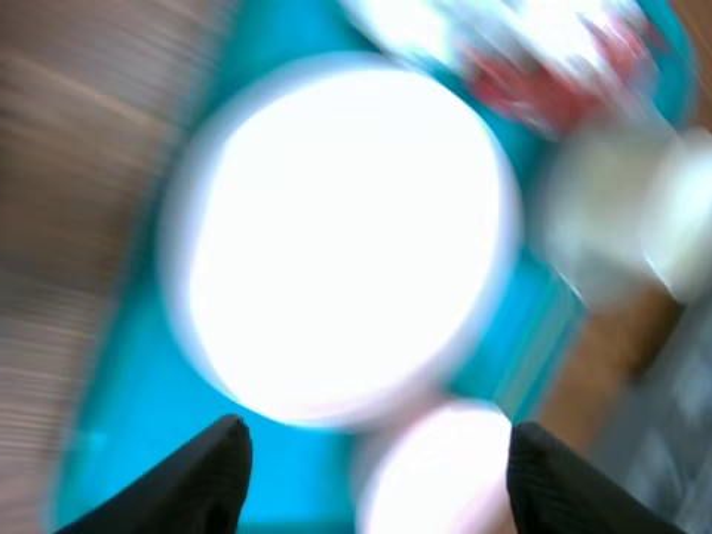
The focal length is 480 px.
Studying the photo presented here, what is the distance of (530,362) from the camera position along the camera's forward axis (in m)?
0.370

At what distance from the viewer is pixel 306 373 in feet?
0.870

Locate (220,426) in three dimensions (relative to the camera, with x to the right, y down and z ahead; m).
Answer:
(-0.024, 0.028, 0.086)

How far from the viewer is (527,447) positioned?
8.2 cm

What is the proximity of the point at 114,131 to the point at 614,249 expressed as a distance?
0.257 metres

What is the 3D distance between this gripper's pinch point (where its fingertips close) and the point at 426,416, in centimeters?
19.9

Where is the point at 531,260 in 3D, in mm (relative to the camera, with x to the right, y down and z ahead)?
(124, -5, 334)

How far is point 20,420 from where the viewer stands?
0.211 metres

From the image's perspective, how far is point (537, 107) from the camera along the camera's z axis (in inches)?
10.41

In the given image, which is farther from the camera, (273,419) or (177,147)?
(273,419)

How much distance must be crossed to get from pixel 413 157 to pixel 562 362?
0.819ft

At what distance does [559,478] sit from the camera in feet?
0.224

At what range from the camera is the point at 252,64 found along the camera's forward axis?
0.209 metres

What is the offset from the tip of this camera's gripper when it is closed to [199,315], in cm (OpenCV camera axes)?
(-7.6, -1.2, 13.0)

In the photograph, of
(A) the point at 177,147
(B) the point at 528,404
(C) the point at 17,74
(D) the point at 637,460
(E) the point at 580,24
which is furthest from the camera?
(D) the point at 637,460

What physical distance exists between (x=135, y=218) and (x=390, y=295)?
13.8 centimetres

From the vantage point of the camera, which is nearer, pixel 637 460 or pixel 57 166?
pixel 57 166

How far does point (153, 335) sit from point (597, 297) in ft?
0.879

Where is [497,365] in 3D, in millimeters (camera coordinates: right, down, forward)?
(106, 74, 355)

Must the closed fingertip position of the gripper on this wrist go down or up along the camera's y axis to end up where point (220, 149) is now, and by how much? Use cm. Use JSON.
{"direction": "up", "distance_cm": 8.4}

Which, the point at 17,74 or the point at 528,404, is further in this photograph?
the point at 528,404

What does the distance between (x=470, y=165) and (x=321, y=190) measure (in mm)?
91

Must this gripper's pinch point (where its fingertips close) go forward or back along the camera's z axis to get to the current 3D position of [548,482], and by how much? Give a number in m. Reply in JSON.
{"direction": "back", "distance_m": 0.022}

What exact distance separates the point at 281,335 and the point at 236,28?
0.469 ft

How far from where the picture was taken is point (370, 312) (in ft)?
0.899

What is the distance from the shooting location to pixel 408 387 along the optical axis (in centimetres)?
30.3

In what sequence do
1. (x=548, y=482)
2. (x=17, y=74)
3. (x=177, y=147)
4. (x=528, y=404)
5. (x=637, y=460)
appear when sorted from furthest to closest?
(x=637, y=460) → (x=528, y=404) → (x=177, y=147) → (x=17, y=74) → (x=548, y=482)
